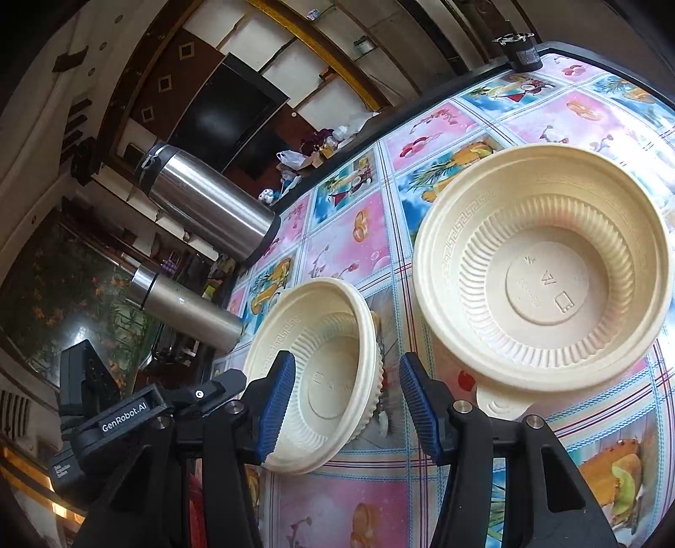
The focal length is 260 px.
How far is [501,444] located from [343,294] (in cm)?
12.8

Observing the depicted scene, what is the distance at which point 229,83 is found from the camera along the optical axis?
1413 millimetres

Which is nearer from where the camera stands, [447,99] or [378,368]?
[378,368]

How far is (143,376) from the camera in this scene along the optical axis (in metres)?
2.112

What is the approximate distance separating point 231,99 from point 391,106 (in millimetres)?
1302

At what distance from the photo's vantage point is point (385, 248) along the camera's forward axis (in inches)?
9.31

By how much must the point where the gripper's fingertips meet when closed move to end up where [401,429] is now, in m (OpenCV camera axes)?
(0.034, 0.050, 0.012)

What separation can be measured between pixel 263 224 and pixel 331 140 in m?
1.776

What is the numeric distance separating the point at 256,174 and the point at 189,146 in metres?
0.751

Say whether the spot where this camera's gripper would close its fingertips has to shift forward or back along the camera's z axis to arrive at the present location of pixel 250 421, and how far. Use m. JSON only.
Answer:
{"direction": "back", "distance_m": 0.057}

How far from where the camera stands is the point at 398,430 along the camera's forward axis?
143mm

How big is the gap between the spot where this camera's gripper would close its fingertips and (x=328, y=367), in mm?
89

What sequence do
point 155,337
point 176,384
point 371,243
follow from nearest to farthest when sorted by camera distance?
point 371,243
point 155,337
point 176,384

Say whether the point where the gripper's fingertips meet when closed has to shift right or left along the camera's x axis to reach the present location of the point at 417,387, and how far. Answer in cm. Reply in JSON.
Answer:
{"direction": "right", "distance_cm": 2.6}

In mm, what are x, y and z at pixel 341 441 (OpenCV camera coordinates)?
(-2, 74, 113)

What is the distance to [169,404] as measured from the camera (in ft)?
0.352

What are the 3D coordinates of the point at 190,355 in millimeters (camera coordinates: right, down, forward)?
(-1158, 488, 1663)

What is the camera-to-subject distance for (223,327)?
1.166ft

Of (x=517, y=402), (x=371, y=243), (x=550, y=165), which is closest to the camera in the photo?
(x=517, y=402)

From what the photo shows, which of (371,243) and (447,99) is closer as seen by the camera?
(371,243)

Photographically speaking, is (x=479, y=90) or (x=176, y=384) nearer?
(x=479, y=90)

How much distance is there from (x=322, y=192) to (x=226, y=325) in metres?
0.266

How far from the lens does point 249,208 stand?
442 millimetres

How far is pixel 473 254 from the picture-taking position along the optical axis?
0.510ft

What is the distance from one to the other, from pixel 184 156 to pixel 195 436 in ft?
1.536

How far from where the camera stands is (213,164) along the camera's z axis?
2028 millimetres

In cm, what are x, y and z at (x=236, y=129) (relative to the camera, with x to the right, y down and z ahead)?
(-92.9, -138.3, 177.7)
